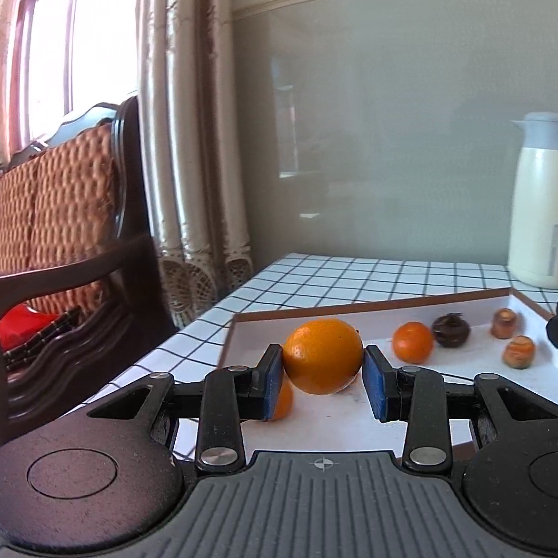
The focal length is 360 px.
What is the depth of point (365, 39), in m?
0.585
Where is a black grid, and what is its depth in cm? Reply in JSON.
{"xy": [299, 281], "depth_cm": 59.4}
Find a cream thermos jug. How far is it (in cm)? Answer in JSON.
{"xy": [550, 197], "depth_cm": 44.6}
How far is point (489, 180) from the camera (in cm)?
59.2
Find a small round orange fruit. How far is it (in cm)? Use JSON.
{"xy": [323, 354], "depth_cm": 13.9}
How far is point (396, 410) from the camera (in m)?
0.102
